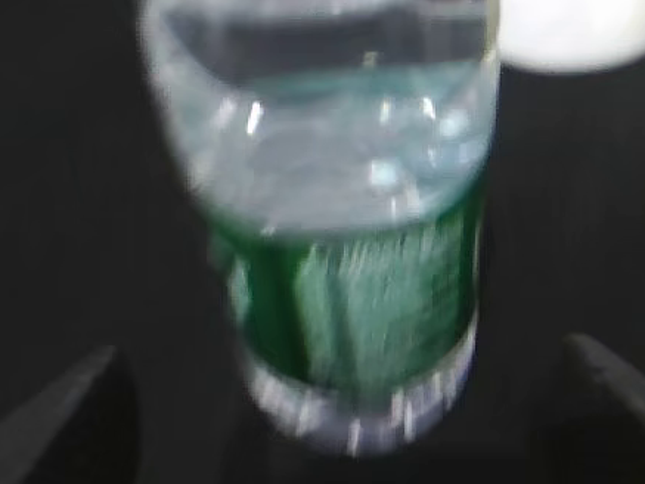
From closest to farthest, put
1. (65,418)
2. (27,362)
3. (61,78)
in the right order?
(65,418) → (27,362) → (61,78)

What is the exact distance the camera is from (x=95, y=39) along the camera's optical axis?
0.912 feet

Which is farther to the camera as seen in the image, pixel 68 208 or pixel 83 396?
pixel 68 208

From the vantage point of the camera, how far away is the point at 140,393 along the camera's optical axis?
0.172 metres

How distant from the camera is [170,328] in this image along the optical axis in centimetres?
18.3

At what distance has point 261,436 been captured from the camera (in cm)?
15.9

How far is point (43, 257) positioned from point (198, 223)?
44 millimetres

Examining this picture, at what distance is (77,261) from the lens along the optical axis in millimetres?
203

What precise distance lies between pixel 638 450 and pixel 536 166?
0.126m

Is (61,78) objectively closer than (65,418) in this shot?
No

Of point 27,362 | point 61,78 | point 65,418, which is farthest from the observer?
point 61,78

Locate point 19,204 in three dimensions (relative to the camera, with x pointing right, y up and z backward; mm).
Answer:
(-90, 11, -222)

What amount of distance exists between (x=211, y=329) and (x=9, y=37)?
172 millimetres

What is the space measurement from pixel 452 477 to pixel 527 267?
5.9cm

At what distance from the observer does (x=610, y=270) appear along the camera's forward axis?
17.7 cm

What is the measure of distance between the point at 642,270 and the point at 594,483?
0.290ft

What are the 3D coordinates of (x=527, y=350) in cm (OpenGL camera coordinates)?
(4.7, -2.5, -16.5)

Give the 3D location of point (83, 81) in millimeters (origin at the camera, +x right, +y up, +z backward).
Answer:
(-84, 56, -261)

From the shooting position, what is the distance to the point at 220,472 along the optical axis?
0.509 ft

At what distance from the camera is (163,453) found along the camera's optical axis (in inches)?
6.31

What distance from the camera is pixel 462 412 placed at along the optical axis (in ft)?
0.516

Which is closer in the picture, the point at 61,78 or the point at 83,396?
the point at 83,396

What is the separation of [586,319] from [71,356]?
12.6cm
